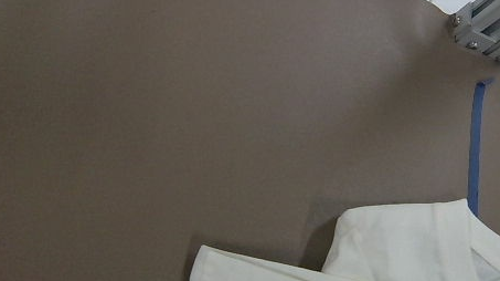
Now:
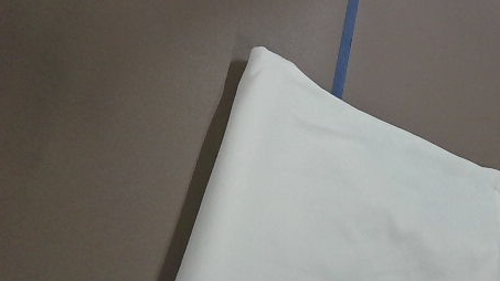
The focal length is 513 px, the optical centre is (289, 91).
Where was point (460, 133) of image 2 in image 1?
out of view
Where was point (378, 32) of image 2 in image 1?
out of view
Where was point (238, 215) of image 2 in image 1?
out of view
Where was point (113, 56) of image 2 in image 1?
[267, 238]
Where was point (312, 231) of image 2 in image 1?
out of view
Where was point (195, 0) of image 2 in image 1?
[332, 173]
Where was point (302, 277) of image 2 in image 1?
out of view
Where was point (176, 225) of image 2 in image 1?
out of view
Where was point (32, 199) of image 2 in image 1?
out of view
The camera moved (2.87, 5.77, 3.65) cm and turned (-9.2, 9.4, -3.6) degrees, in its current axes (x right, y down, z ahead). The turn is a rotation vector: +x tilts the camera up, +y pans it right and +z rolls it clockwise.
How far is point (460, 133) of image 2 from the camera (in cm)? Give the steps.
Same point in image 1: out of view, so can't triangulate
Estimated depth ≈ 44.1 cm
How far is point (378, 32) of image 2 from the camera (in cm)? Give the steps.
Same point in image 1: out of view, so can't triangulate
Estimated depth ≈ 41.5 cm
